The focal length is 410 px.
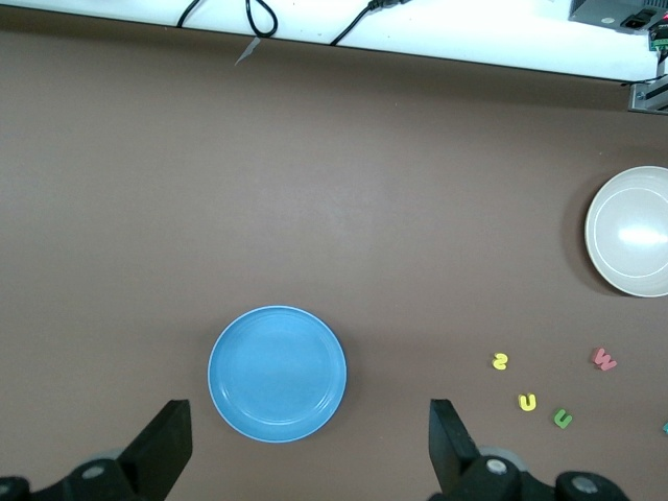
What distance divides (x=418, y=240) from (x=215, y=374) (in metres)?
0.36

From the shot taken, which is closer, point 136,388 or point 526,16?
point 526,16

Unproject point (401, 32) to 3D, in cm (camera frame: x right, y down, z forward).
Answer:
(9.2, -31.7, 57.4)

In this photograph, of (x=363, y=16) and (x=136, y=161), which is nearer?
(x=363, y=16)

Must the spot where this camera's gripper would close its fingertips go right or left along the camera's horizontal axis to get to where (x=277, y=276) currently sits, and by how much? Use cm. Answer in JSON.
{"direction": "left", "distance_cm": 7.9}

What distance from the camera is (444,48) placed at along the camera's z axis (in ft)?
1.95

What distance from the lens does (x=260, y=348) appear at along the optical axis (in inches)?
23.56

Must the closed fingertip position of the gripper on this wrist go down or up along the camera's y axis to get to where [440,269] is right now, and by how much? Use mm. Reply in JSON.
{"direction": "up", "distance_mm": 40}

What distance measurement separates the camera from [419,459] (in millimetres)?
612

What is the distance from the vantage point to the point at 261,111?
1.983 feet

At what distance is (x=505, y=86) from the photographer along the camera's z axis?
0.62 metres

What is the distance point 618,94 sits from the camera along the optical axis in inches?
24.66

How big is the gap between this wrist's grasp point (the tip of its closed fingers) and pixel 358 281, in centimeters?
44.8

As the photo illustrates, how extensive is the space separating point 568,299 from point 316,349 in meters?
0.40

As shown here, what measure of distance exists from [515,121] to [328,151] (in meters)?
0.29

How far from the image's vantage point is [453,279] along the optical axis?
61.5cm

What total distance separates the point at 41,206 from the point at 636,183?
899 millimetres

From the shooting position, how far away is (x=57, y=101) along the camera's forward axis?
1.946 feet

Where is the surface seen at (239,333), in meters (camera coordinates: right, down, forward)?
(-0.143, 0.115, 0.593)

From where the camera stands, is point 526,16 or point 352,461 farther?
point 352,461

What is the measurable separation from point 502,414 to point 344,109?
0.53 meters

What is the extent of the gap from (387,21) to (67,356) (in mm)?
670

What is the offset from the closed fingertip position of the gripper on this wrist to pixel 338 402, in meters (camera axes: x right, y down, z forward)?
(0.012, 0.149, 0.416)

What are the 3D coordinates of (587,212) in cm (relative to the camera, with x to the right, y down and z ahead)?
(38.8, -6.6, 62.3)

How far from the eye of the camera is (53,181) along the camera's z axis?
59.3cm
